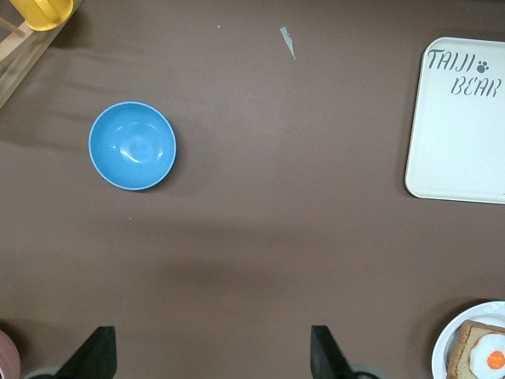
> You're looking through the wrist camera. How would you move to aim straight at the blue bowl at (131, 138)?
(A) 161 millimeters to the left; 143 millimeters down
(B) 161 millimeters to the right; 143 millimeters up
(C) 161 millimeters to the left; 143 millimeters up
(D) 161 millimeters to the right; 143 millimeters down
C
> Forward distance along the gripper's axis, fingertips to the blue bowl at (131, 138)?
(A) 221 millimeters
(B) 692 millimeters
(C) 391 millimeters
C
